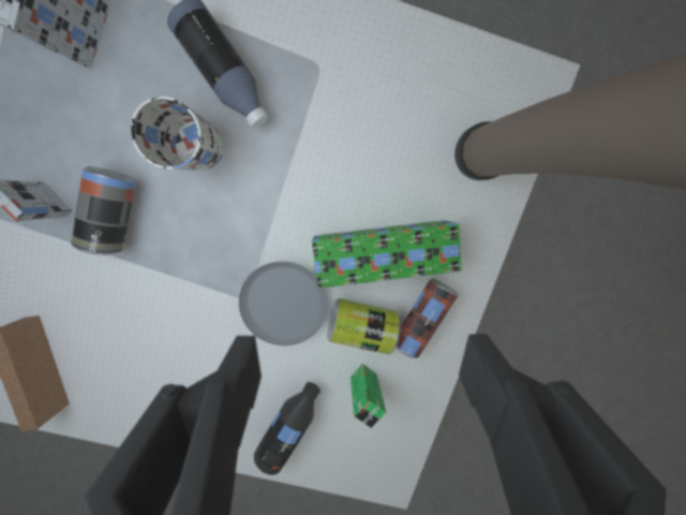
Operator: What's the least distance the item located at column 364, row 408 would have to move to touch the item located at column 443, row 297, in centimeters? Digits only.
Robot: 7
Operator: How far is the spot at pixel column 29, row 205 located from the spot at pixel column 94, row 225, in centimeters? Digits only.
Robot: 9
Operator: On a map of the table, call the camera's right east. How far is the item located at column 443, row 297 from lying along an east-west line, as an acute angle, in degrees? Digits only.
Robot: 61
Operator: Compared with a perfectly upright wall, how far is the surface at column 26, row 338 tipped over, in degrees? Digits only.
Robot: 0
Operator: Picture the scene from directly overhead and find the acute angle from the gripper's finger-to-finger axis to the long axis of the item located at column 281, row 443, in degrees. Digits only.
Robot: 60
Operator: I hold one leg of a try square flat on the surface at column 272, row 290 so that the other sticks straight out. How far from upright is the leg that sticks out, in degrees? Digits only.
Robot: 0
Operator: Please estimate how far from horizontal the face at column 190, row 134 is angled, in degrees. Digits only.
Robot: 0
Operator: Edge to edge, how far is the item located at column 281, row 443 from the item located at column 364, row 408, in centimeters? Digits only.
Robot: 5
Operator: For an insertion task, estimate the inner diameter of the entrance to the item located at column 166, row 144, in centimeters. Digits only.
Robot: 8
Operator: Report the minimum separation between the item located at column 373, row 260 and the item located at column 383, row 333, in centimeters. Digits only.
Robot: 3
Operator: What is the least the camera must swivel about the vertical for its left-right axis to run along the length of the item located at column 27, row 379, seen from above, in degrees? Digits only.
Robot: 82
